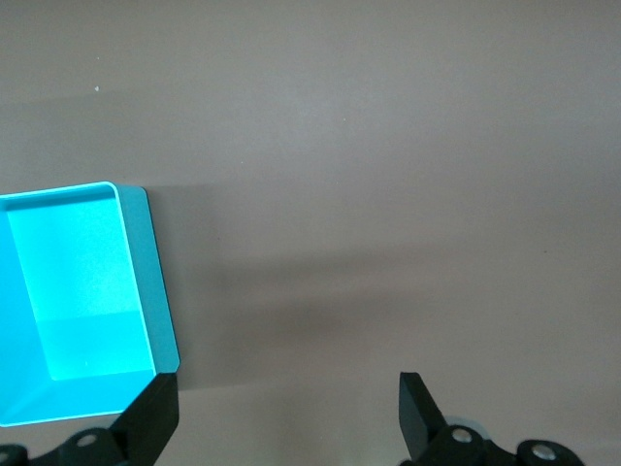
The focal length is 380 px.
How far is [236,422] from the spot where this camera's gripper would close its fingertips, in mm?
562

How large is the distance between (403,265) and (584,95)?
36.2 centimetres

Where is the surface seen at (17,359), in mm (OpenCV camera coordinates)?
(-451, 187, 569)

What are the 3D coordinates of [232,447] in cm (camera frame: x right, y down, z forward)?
(-14.3, 36.9, 65.7)

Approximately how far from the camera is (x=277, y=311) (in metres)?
0.61

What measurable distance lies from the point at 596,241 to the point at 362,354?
41.2 cm

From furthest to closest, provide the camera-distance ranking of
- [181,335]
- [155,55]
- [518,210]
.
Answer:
[181,335] > [518,210] > [155,55]

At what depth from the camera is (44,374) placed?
2.017ft

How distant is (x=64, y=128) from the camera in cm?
55.6

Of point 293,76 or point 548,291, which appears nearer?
point 293,76

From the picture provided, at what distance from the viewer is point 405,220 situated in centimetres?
58.1

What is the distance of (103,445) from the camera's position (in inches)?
3.97

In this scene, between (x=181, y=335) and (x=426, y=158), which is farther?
(x=181, y=335)

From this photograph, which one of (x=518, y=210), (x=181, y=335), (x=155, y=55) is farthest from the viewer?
(x=181, y=335)

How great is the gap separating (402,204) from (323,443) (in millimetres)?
435

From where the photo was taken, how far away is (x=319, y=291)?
0.60m

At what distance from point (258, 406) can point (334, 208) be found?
362 mm

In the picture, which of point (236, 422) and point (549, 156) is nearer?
point (549, 156)

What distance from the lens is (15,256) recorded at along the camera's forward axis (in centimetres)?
58.3

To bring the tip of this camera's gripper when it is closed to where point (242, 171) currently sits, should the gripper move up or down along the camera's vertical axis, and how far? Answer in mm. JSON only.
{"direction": "up", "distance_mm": 162}

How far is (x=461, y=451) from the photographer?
0.318 feet

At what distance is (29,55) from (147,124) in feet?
0.61

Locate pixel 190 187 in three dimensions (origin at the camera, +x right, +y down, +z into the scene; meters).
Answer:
(-0.187, -0.075, 0.572)

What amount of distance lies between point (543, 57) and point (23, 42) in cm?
74.6

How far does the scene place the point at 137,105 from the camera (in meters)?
0.55

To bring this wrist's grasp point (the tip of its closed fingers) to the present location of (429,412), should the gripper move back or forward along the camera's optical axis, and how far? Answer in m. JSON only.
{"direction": "back", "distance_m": 0.047}

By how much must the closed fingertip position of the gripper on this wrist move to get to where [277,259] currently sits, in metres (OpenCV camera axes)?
(-0.046, -0.027, 0.429)
